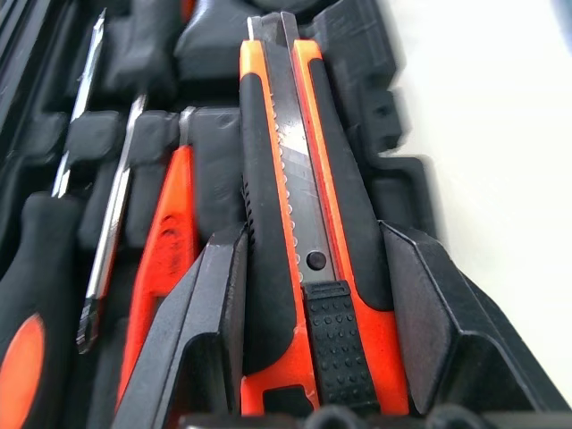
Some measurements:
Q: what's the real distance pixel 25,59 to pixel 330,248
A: 0.138 m
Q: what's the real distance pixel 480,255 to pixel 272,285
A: 0.070 m
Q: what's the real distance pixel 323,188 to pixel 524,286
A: 0.070 m
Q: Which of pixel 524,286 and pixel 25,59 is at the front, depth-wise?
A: Pixel 524,286
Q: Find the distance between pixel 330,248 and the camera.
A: 0.102 m
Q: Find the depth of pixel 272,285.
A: 0.093 m
